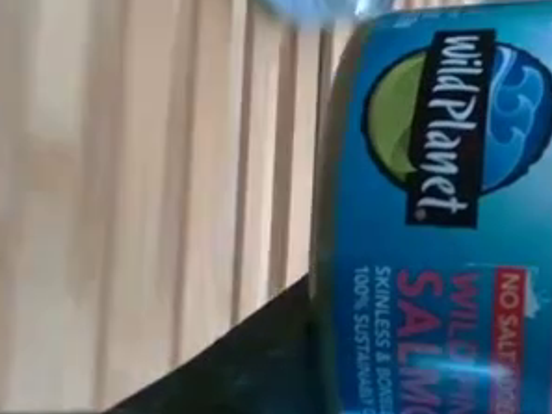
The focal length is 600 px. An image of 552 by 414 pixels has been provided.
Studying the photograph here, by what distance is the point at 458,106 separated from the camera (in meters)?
0.072

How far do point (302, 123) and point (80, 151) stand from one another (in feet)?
0.346

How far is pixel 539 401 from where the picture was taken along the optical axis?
0.228ft

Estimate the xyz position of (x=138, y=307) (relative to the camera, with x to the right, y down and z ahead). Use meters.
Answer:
(-0.039, 0.029, 0.188)

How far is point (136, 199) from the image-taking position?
187mm

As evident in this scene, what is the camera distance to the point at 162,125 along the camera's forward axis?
0.195 meters

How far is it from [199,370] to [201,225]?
0.455ft

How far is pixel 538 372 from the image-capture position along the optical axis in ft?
0.224

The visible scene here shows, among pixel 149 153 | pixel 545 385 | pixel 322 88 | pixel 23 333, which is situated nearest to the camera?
pixel 545 385

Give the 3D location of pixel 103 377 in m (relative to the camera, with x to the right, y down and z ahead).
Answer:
(-0.046, 0.047, 0.178)

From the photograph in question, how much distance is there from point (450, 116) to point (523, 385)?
34 mm

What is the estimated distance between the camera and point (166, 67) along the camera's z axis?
196 millimetres

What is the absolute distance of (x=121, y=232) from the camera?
18.3 cm

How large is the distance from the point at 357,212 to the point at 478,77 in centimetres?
2.3

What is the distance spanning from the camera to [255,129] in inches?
9.07

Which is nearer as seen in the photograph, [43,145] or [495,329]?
[495,329]

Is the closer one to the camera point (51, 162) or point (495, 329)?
point (495, 329)

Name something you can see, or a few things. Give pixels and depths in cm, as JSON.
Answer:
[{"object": "canned seafood tin", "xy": [493, 218], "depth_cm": 6.8}]
